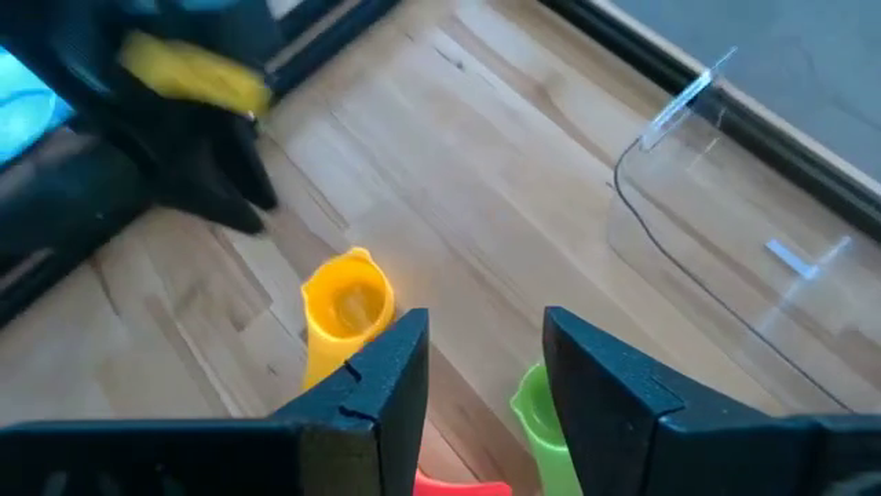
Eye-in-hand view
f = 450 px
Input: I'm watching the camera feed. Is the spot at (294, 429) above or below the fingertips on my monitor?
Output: below
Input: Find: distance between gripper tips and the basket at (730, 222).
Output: 35.1 cm
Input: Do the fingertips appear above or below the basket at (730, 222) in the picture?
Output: below
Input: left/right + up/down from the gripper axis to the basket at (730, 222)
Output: 22.5 cm to the right and 5.5 cm down
